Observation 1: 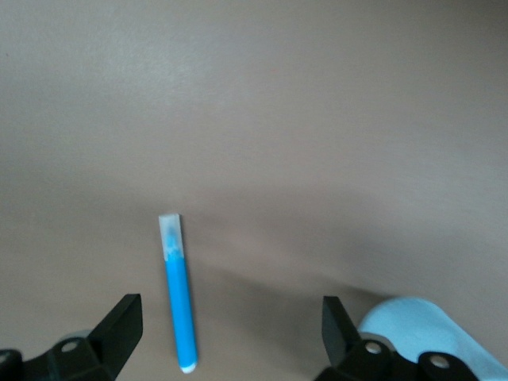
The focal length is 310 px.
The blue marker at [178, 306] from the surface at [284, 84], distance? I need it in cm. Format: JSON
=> {"value_cm": 19.3}
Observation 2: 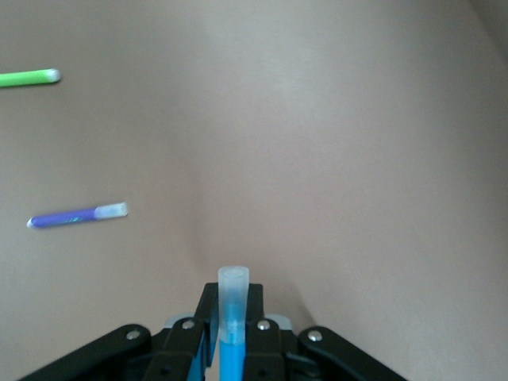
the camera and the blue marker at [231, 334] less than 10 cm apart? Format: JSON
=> {"value": false}
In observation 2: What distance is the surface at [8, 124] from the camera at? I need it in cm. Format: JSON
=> {"value_cm": 40.6}
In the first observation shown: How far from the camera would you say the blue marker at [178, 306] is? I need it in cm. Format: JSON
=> {"value_cm": 24.6}
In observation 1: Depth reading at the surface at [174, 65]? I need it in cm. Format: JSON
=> {"value_cm": 22.9}
